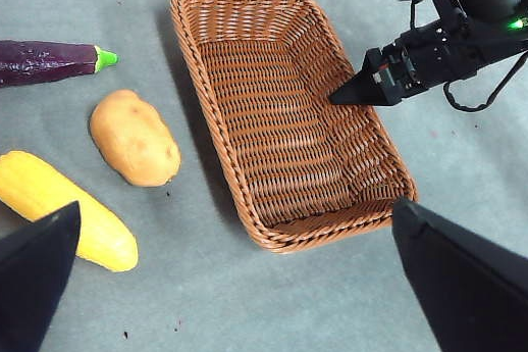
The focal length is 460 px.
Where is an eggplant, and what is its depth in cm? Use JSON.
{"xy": [5, 64], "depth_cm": 40.8}
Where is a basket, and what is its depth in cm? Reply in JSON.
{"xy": [291, 213], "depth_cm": 46.2}
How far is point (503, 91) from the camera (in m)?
0.73
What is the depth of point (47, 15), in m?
0.49
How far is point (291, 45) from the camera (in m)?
0.59
